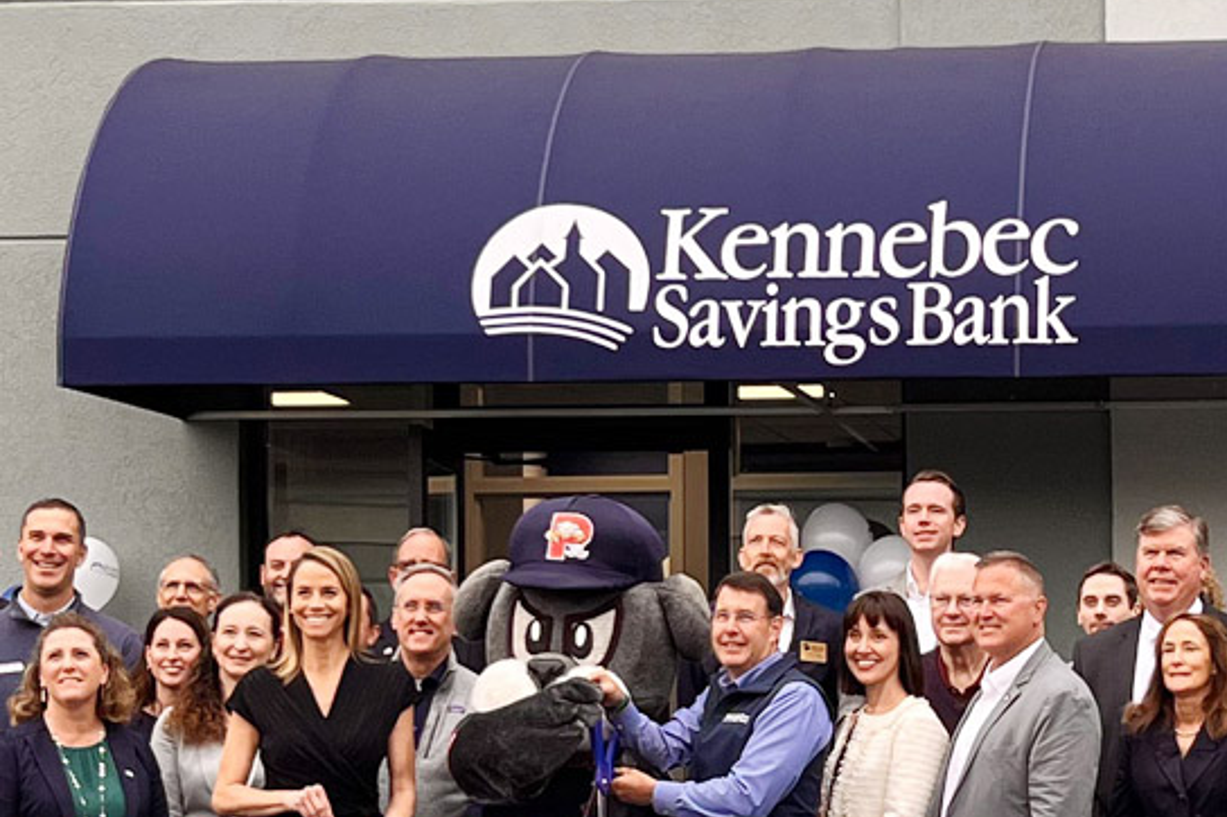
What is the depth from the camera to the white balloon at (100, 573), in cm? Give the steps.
Edge pixels: (106, 543), (87, 607)
Actual span across the line of sight ≈ 30.9 cm
Span in pixels = √((106 - 87)² + (607 - 543)²) = 67 px
Focal length ≈ 2590 px
Depth = focal length × actual span / span in pixels = 2590 × 30.9 / 67 = 1194.5 cm
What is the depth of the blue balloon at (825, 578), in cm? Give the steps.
Edge pixels: (798, 566), (856, 593)
Actual span across the line of sight ≈ 27.8 cm
Span in pixels = √((856 - 798)² + (593 - 566)²) = 64 px
Depth = focal length × actual span / span in pixels = 2590 × 27.8 / 64 = 1125.0 cm
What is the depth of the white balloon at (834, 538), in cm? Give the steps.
Edge pixels: (806, 520), (870, 544)
Actual span across the line of sight ≈ 31.2 cm
Span in pixels = √((870 - 806)² + (544 - 520)²) = 68 px
Depth = focal length × actual span / span in pixels = 2590 × 31.2 / 68 = 1188.4 cm
